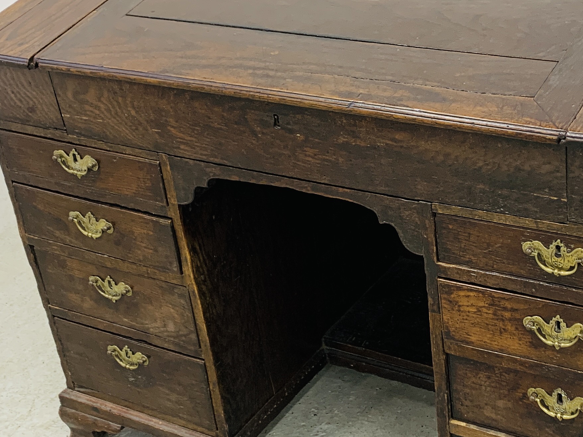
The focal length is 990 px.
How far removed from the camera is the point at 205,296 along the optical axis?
6.16 ft

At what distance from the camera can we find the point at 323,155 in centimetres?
149

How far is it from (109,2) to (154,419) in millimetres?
835

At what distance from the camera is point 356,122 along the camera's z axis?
1428 millimetres

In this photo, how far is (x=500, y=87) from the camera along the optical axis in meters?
1.34

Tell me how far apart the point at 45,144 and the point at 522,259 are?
0.92m

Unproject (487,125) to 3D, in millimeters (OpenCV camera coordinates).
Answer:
(256, -122, 1277)

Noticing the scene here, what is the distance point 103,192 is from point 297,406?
72cm

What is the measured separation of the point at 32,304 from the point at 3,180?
0.87 metres

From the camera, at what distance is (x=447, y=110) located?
1.32 meters

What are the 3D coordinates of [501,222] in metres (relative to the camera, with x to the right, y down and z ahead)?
(0.29, 0.01, 1.36)

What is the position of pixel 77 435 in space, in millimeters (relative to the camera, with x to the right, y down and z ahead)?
(-456, 470, 2225)

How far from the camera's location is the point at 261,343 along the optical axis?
2067mm

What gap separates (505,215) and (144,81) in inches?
24.5

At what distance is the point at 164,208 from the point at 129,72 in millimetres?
262

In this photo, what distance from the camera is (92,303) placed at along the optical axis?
6.66 ft

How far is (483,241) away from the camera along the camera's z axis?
1.39m

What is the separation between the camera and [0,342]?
2.63 m
